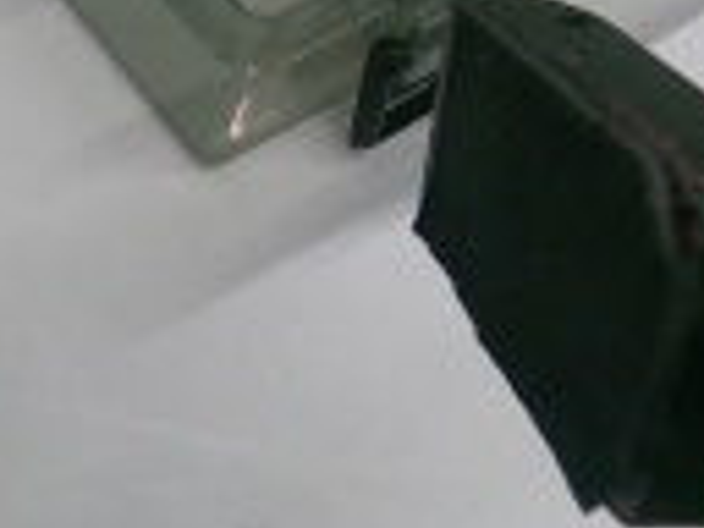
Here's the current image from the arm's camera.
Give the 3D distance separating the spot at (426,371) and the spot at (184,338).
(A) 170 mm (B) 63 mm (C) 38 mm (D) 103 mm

C

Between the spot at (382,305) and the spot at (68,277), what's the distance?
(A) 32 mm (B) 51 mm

B

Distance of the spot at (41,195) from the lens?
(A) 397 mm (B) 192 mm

B

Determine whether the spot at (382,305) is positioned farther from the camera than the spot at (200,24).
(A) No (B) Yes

B

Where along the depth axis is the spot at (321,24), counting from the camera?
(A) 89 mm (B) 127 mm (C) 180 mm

C

